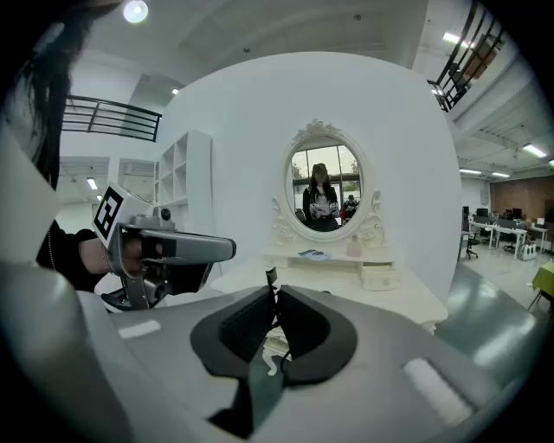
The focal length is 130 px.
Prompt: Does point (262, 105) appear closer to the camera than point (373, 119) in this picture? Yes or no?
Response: No

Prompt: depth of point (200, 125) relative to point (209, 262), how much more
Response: About 109.3 cm

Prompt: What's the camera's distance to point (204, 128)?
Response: About 118.5 cm

